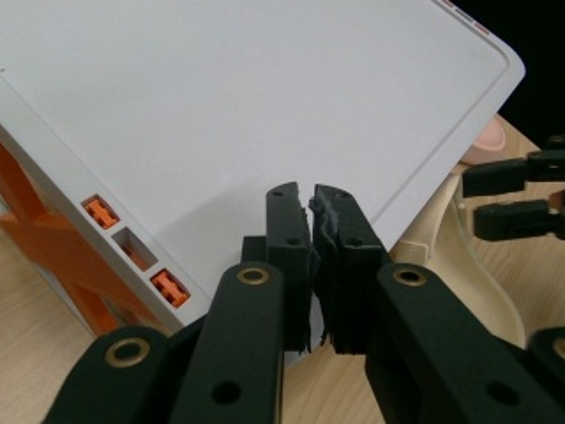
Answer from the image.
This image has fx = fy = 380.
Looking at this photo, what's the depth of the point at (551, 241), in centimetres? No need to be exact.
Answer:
Roughly 43 cm
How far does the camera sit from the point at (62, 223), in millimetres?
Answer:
Roughly 126 mm
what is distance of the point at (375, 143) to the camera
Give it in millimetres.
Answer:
Roughly 148 mm
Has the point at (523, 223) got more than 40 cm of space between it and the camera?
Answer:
No
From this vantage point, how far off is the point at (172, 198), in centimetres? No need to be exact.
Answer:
Roughly 11 cm
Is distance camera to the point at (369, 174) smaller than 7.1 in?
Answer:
Yes
